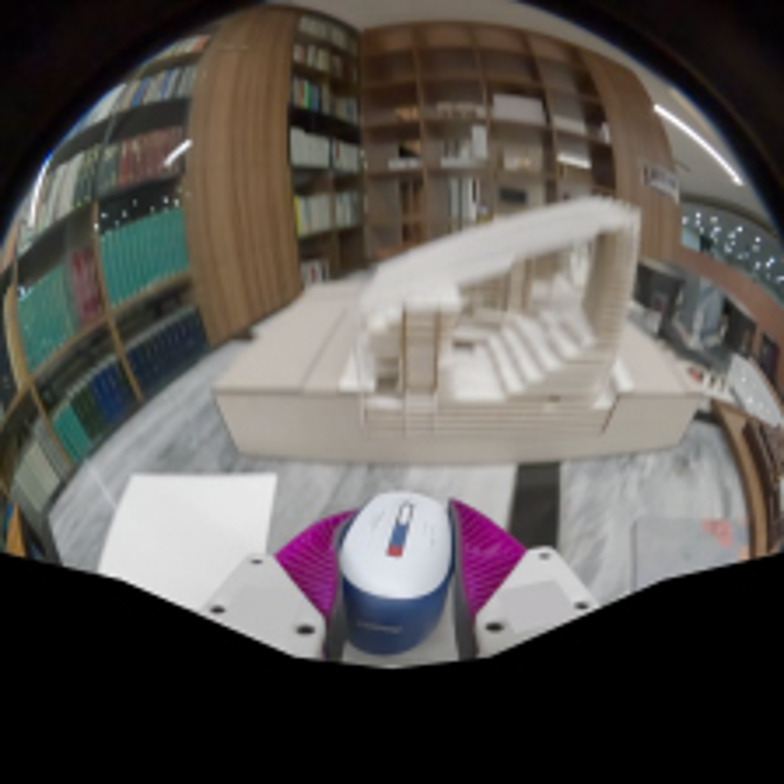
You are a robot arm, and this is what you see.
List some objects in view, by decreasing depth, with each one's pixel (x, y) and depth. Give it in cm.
1. wooden bookshelf: [334, 243], 215.9 cm
2. teal book: [166, 267], 94.4 cm
3. white architectural model: [509, 337], 28.2 cm

